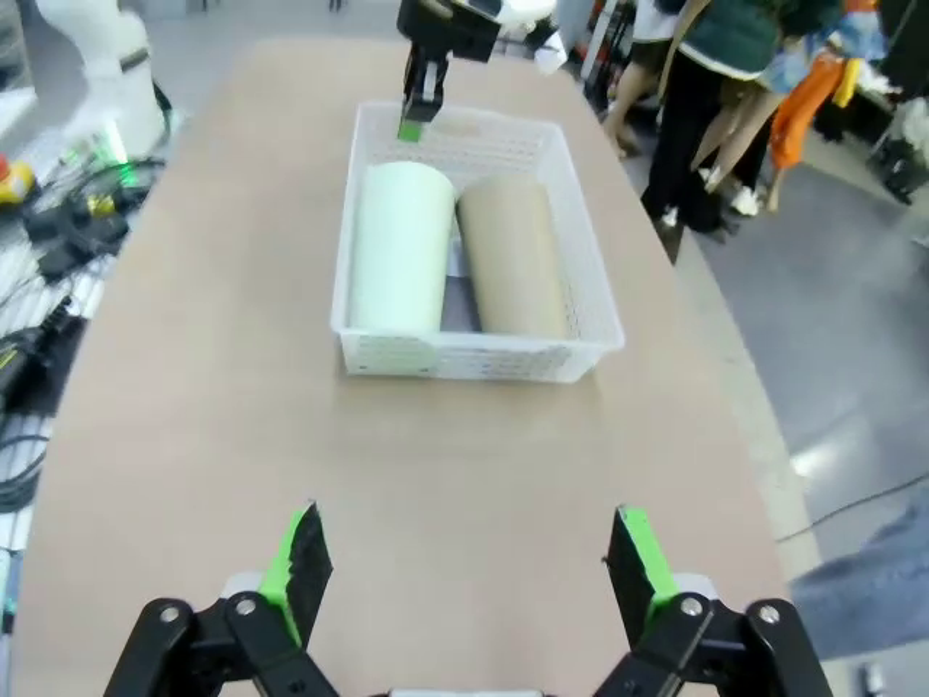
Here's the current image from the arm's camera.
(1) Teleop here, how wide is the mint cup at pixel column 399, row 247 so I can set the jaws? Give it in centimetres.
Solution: About 7.3 centimetres
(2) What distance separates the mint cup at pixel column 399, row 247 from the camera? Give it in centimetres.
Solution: About 38.7 centimetres
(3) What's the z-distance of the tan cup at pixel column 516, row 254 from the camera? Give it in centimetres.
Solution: About 40.7 centimetres
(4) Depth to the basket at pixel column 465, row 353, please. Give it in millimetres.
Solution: About 383 millimetres
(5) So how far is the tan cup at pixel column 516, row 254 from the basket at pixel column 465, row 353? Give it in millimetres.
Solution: About 91 millimetres
